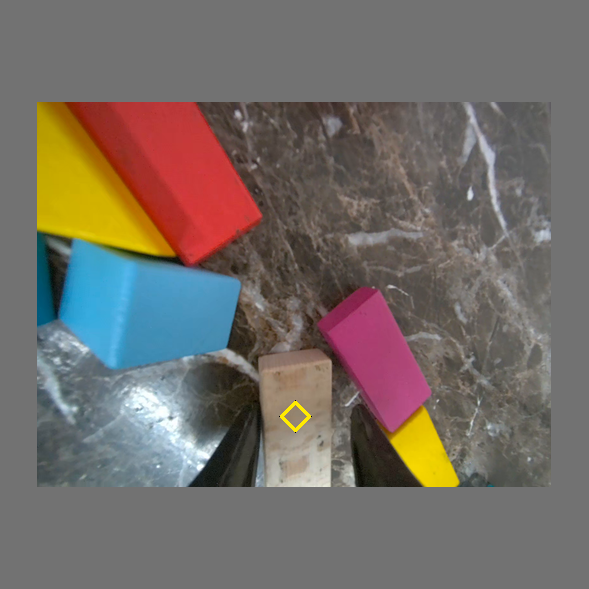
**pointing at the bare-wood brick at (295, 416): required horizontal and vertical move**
Left: 0.3 centimeters and up: 0.7 centimeters.

